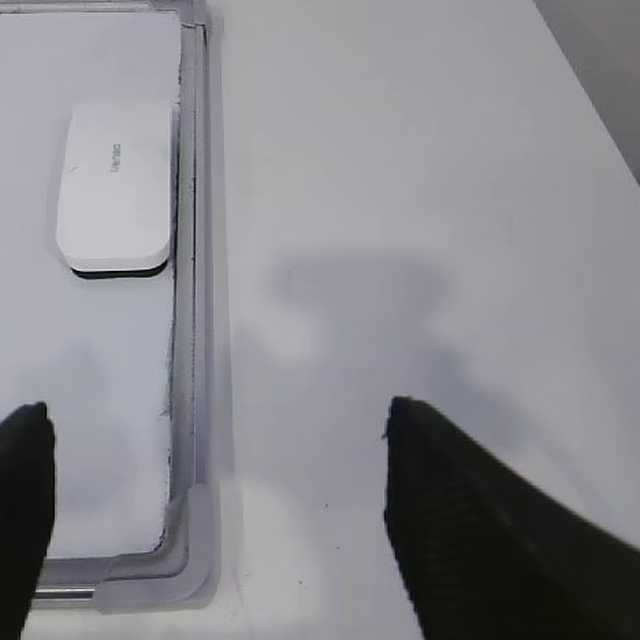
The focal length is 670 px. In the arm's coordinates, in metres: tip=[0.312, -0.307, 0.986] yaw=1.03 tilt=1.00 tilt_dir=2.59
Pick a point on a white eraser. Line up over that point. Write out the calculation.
White eraser: at (116, 183)
Going straight down, the gripper lands at: (205, 613)
Error right in the picture: about -0.050 m
Error up in the picture: about 0.227 m
Picture right, in the arm's axes = (cos(yaw), sin(yaw)) = (cos(1.03), sin(1.03)) = (0.515, 0.857)
Picture up, in the arm's axes = (-sin(yaw), cos(yaw)) = (-0.857, 0.515)
Move = error right * picture right + error up * picture up = -0.050 * (0.515, 0.857) + 0.227 * (-0.857, 0.515) = (-0.220, 0.074) m
New position = tip + move = (0.312, -0.307) + (-0.220, 0.074) = (0.092, -0.233) m
Length of the move = sqrt((-0.220)^2 + 0.074^2) = 0.232 m
Lined up already (within 0.02 m)? 0.232 >= 0.02, so no
